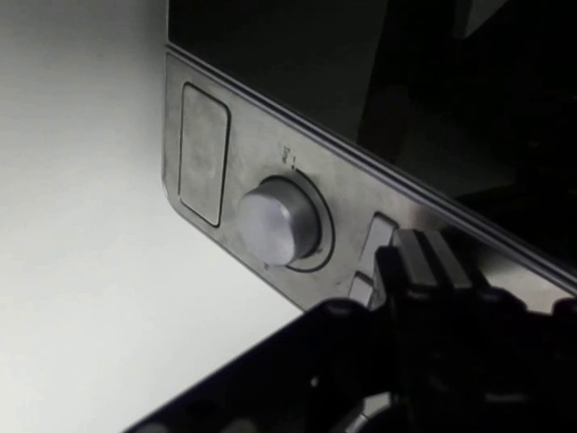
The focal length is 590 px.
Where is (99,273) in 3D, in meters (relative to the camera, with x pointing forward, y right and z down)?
(0.296, -0.092, 0.028)

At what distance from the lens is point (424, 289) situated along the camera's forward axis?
130 mm

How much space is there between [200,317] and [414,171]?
256 millimetres

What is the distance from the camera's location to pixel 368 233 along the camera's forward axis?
0.631 ft

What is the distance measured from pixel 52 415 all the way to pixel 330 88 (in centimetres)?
24.8

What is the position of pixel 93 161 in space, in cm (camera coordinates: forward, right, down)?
(25.5, -8.2, -2.3)

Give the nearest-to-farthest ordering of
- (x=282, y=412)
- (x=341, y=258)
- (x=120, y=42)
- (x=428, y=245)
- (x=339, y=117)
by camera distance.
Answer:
(x=282, y=412) < (x=428, y=245) < (x=339, y=117) < (x=341, y=258) < (x=120, y=42)

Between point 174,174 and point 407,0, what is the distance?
145 mm

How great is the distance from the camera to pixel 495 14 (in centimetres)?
13.8

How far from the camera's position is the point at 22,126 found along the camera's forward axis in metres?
0.221

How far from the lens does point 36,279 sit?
267 mm

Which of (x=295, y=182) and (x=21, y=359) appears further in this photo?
(x=21, y=359)

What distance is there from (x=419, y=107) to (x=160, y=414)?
0.107 m

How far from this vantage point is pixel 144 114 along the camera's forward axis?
10.35 inches

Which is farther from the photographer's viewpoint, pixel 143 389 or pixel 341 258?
pixel 143 389

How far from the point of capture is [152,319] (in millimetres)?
352

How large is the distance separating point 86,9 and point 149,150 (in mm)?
76

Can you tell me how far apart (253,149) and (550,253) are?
0.365ft

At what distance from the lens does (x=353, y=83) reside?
0.175m

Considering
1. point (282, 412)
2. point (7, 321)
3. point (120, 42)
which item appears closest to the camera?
point (282, 412)

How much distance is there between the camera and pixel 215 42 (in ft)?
0.694

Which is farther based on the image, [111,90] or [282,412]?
[111,90]

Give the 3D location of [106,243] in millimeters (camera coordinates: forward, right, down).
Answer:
(288, -86, 13)
